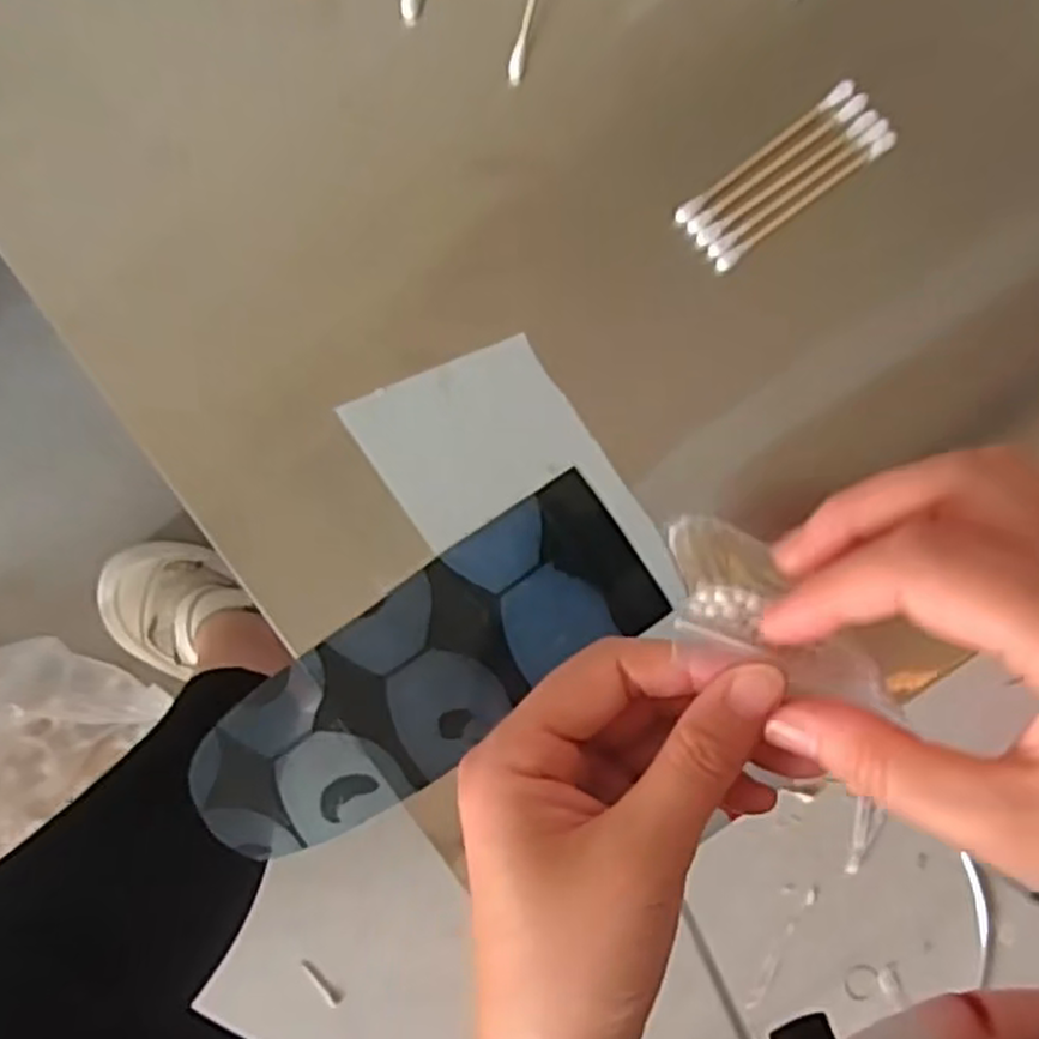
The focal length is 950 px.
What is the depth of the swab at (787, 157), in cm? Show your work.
Edge pixels: (694, 246), (874, 108)
Actual span ≈ 7.6 cm
Span in the image = sqrt((874 - 694)^2 + (246 - 108)^2) = 227 px
Depth = focal length * actual span / span in the image = 950 * 7.6 / 227 = 31.8 cm
